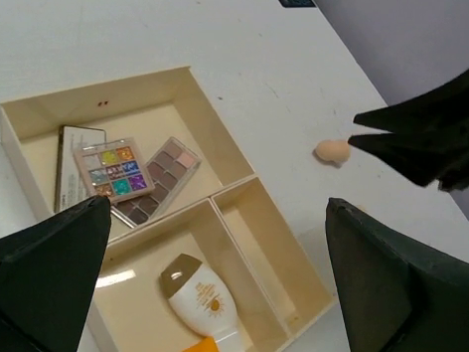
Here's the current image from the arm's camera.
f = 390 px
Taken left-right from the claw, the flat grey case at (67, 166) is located seventeen centimetres to the left.
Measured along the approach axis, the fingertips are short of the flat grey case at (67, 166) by eighteen centimetres.
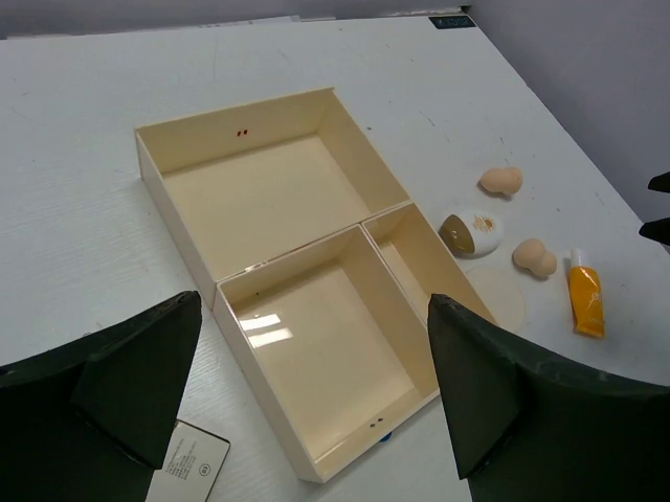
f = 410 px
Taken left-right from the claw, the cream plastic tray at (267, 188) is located six centimetres to the left.
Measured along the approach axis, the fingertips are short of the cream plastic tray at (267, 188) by twenty-seven centimetres.
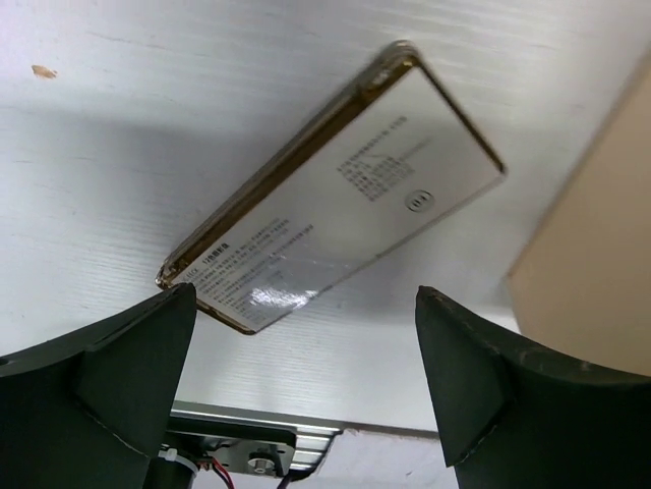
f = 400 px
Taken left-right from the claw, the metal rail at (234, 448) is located six centimetres to the left.
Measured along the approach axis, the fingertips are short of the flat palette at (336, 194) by two centimetres.
